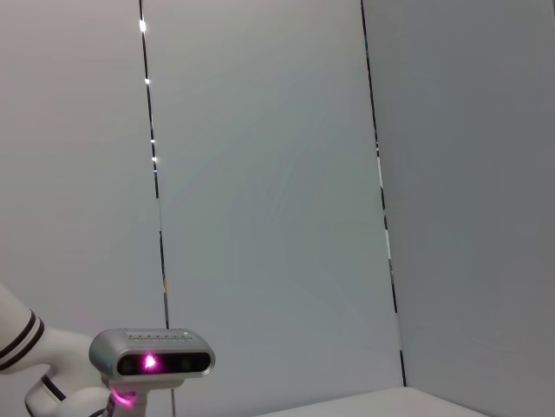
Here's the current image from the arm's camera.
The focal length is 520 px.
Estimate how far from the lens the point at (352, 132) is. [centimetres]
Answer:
97.1cm
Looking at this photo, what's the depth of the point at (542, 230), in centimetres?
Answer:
64.8cm
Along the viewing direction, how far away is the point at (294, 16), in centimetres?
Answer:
95.9cm
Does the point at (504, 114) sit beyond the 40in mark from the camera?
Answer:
No
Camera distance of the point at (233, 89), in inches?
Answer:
36.0in
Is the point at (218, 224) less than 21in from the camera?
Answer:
No
